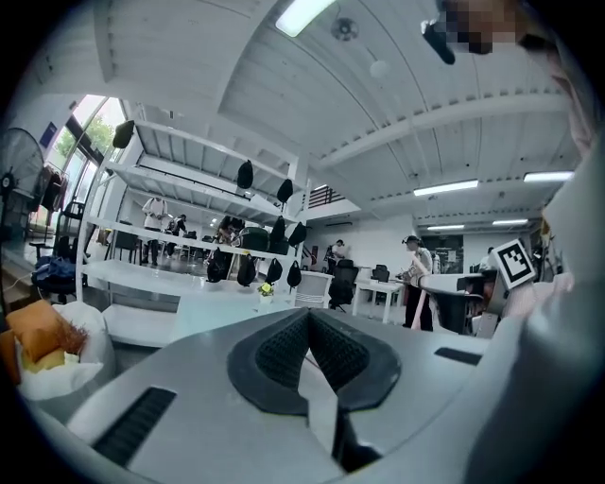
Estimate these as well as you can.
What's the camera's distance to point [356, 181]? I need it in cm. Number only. 303.1
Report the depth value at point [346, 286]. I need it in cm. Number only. 234.8
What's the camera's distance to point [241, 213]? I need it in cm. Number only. 157.9
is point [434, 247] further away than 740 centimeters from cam no
